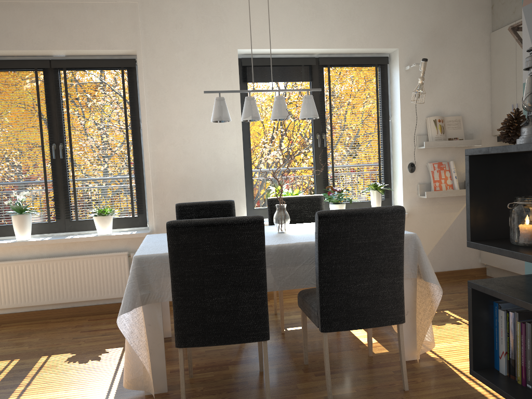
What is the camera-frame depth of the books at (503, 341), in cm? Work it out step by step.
Edge pixels: (507, 302), (495, 369)
Real size across the view ~ 20.8 cm
Size in pixels = sqrt((507 - 495)**2 + (369 - 302)**2) = 68 px
Focal length ~ 460 px
Depth = focal length * real size / size in pixels = 460 * 20.8 / 68 = 140.7 cm
